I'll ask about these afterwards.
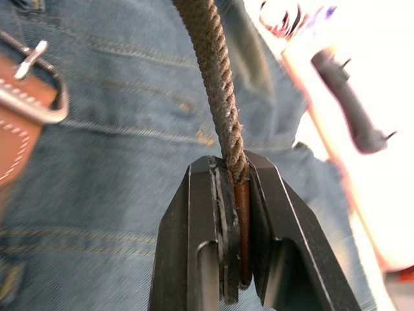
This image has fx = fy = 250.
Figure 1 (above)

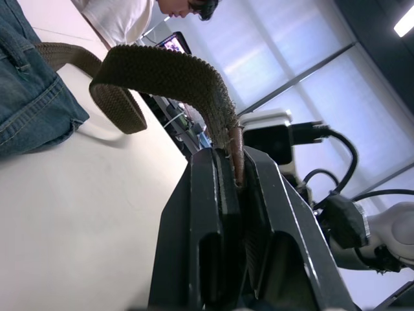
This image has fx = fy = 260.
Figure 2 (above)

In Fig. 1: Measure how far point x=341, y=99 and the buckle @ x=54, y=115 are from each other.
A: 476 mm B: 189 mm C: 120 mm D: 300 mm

A

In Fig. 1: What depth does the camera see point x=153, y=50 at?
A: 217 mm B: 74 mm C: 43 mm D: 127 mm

A

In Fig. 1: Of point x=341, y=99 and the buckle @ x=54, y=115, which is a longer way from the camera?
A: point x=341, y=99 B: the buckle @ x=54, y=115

A

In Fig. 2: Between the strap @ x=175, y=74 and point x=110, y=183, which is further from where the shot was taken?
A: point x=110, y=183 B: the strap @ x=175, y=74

A

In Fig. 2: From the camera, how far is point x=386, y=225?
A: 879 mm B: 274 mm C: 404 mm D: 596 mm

B

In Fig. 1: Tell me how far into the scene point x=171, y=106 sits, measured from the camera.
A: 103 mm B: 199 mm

B

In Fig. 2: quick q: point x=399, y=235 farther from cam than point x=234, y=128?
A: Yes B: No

A

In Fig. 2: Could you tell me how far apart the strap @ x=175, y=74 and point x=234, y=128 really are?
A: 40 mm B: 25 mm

B

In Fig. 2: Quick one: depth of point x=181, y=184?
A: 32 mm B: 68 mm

B

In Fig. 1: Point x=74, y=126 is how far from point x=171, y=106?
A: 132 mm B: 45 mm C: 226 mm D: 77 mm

D

